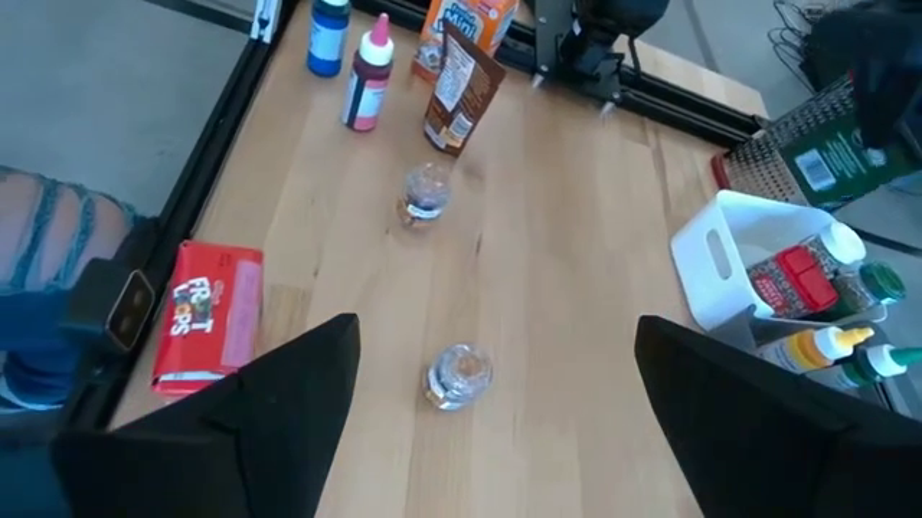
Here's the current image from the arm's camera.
Okay, the brown packet versus the red cereal box: which one's closer to the camera?
A: the red cereal box
B: the brown packet
A: the red cereal box
In the real world, how long is the brown packet?
A: 112 millimetres
B: 33 millimetres
C: 61 millimetres
D: 18 millimetres
A: 112 millimetres
If you stretched a string from the red cereal box at (216, 282) straight to the brown packet at (471, 74), how long would it be?
A: 293 millimetres
B: 72 millimetres
C: 593 millimetres
D: 145 millimetres
A: 293 millimetres
